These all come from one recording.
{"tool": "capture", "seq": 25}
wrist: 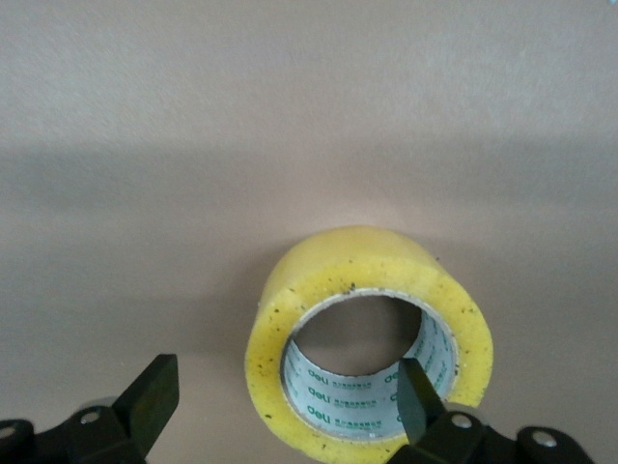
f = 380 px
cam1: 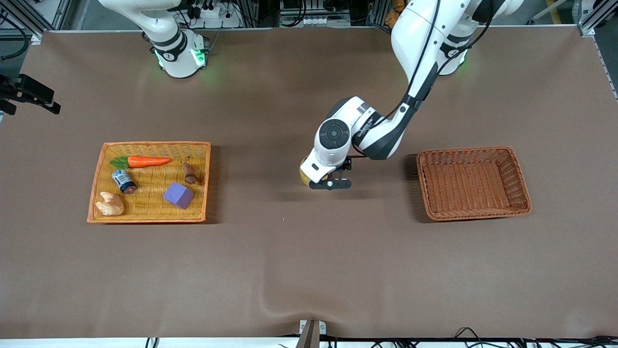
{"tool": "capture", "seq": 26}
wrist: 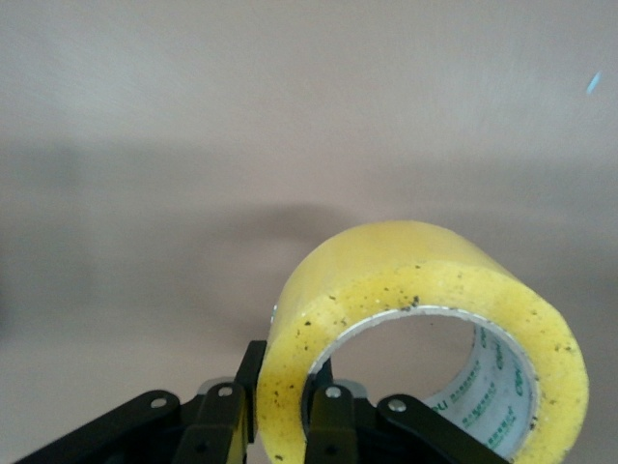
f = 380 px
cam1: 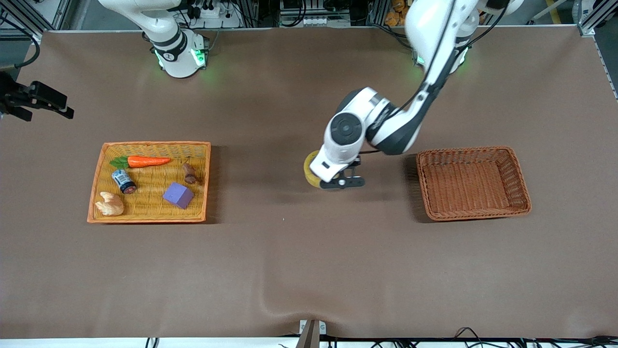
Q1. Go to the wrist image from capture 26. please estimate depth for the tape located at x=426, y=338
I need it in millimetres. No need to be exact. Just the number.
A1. 290

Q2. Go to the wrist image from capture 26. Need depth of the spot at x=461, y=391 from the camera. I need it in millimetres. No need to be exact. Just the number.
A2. 165

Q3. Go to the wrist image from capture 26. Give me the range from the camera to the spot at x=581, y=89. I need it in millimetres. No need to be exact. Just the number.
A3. 240

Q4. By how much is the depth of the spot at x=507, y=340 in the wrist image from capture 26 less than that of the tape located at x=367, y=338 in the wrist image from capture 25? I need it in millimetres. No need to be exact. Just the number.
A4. 95

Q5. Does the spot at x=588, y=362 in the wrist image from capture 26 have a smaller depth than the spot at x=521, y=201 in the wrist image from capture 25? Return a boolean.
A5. false

